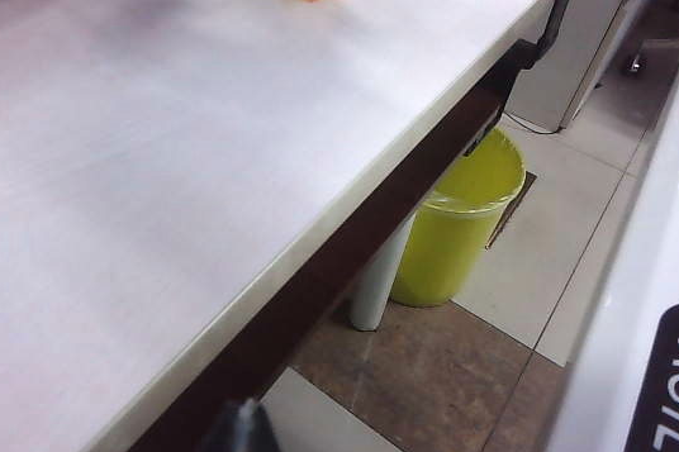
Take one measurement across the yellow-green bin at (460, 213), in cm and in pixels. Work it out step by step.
Real size ≈ 34.4 cm
Edges: (405, 304), (507, 137)
Size in pixels = √((507 - 405)² + (304 - 137)²) = 196 px
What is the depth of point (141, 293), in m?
0.21
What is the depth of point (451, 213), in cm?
87.7
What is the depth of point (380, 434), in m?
0.90
